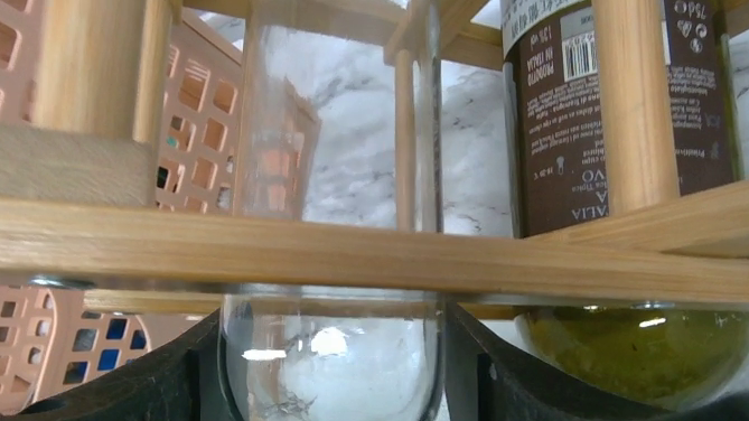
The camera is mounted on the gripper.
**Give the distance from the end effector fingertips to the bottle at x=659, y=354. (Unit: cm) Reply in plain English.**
The separation between the fingertips and the bottle at x=659, y=354 measures 9.4 cm.

